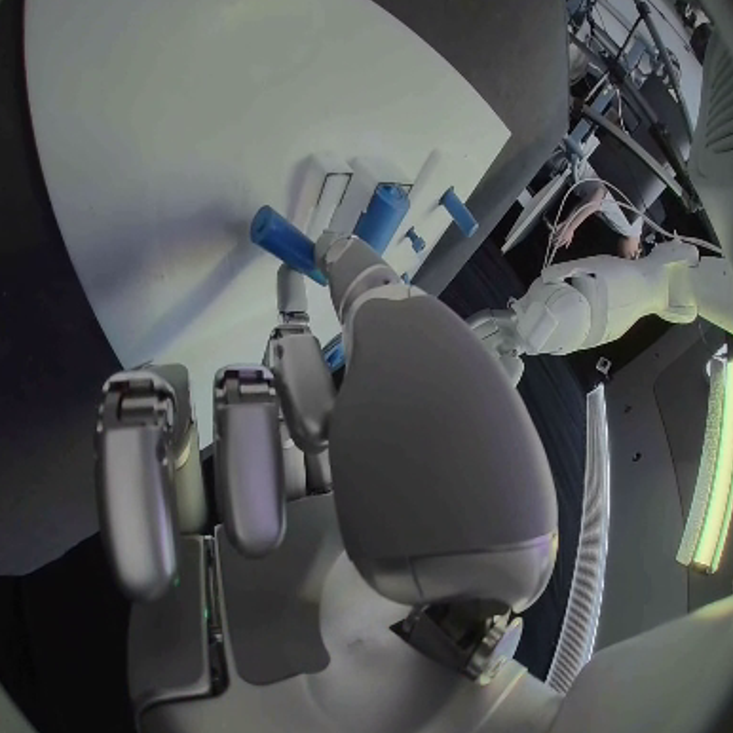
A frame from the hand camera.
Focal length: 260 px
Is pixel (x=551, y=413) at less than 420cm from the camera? Yes.
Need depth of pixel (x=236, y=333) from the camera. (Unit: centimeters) 17.6cm.
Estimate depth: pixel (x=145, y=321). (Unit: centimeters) 10.0cm.
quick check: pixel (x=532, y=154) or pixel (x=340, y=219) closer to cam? Pixel (x=340, y=219).
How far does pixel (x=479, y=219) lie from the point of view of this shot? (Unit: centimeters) 43.8cm.
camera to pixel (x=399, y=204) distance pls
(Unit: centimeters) 14.1cm.
